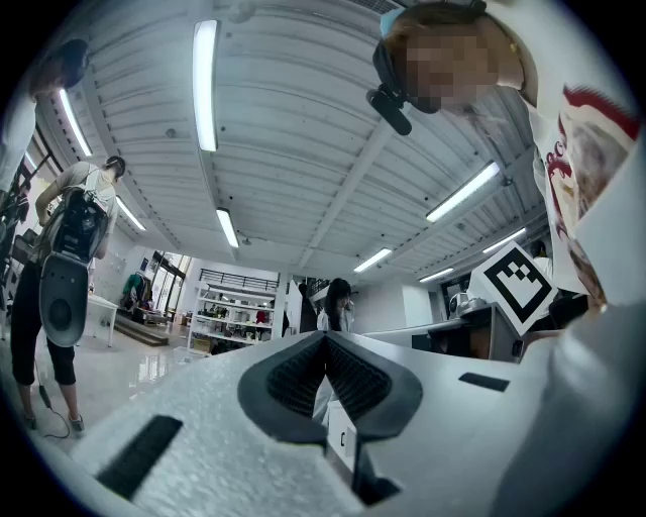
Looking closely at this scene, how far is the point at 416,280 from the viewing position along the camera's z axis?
516.1cm

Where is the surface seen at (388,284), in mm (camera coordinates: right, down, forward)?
(2373, 1001, 5321)

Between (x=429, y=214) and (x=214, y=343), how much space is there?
5.393 meters

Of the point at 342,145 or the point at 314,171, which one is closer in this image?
the point at 342,145

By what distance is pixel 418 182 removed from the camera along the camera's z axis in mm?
1964

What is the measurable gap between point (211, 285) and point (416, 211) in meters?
5.205

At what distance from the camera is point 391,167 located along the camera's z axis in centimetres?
180.4

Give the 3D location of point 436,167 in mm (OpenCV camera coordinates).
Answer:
(1604, -1283, 1685)

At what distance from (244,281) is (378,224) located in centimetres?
847.2

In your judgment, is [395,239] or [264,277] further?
[264,277]

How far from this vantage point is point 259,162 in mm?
1775

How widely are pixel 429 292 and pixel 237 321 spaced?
6.904 meters

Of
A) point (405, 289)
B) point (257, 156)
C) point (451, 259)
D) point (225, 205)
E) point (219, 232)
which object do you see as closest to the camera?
point (257, 156)

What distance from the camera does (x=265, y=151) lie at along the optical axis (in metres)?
1.652

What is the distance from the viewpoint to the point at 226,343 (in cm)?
346.1

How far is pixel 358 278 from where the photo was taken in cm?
555.4

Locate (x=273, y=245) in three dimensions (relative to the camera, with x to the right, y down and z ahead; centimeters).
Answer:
(-131.5, -29.4, 383.4)

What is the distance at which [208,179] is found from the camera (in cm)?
172.8

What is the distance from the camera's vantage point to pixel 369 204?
2466 mm

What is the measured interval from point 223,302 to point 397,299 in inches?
208.14

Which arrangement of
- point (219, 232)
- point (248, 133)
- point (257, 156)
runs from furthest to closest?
point (219, 232) → point (257, 156) → point (248, 133)

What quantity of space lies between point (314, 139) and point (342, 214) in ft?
4.596

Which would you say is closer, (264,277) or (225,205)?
(225,205)
